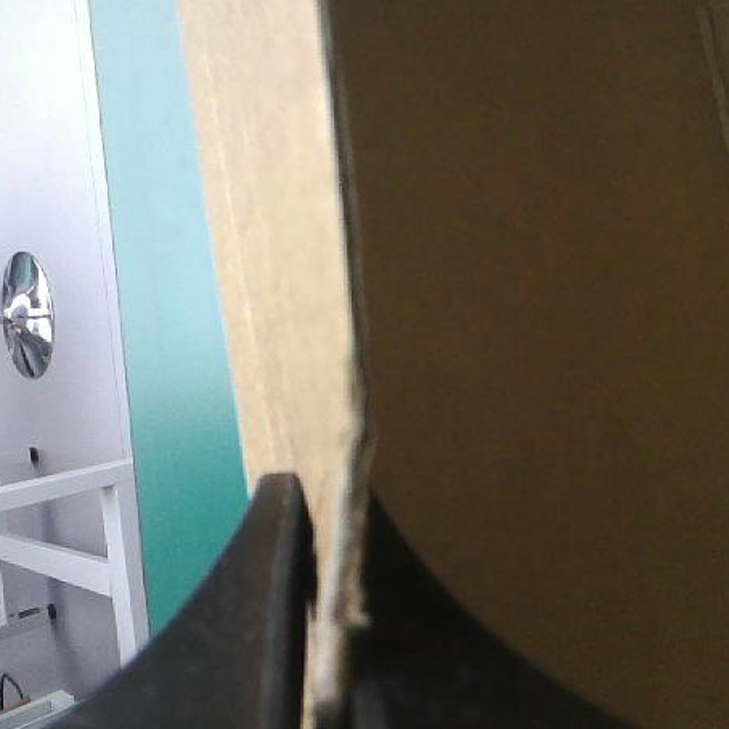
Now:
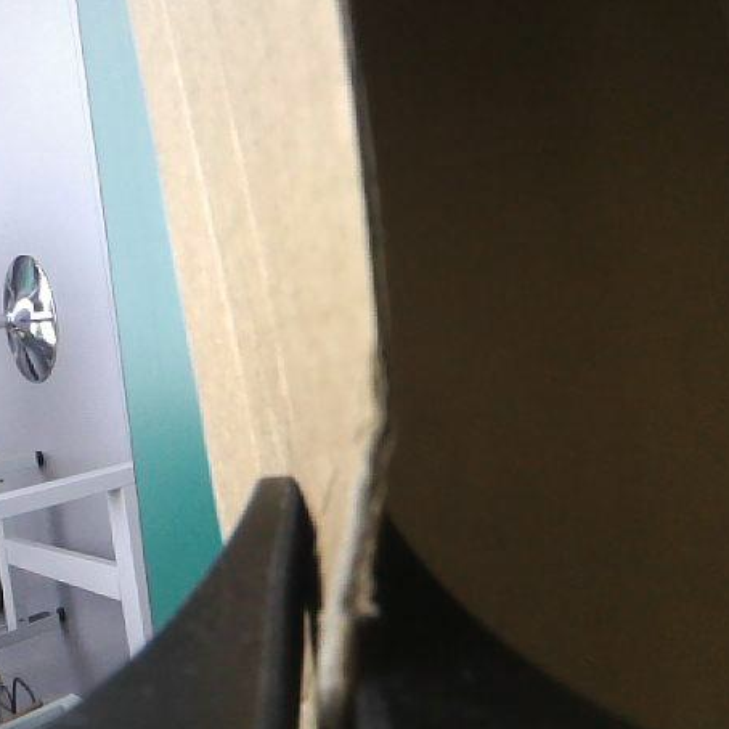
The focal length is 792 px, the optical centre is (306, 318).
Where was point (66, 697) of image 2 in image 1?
[54, 693]
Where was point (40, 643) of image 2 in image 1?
[30, 639]
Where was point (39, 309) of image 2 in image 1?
[36, 305]
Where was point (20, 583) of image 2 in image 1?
[10, 578]
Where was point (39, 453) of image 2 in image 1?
[33, 449]
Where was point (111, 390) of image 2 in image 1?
[107, 388]
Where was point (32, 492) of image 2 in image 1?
[25, 487]
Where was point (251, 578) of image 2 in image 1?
on the gripper
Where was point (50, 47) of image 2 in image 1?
[54, 45]
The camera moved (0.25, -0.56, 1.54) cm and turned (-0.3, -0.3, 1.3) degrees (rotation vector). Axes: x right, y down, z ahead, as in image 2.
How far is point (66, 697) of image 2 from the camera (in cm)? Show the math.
Match in image 1: (54, 693)
Lens distortion: small
Without the rotation = (54, 693) rotated by (0.3, 0.3, -1.3) degrees = (68, 693)
Parallax in y = 693 − 697 = -4 px, too small to triangulate
Estimated depth ≈ 263.0 cm
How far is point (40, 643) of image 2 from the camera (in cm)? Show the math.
Match in image 1: (30, 639)
Lens distortion: small
Without the rotation = (30, 639) rotated by (0.3, 0.3, -1.3) degrees = (42, 640)
Parallax in y = 640 − 643 = -3 px, too small to triangulate
Estimated depth ≈ 277.6 cm
